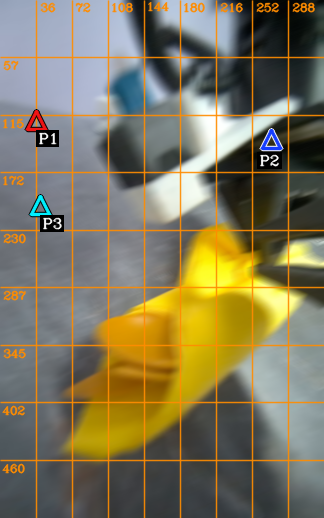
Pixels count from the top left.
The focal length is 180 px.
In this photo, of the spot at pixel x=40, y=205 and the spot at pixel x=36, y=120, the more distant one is the spot at pixel x=36, y=120.
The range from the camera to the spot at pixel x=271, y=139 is 11 cm.
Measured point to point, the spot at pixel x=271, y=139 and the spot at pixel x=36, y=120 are 36 cm apart.
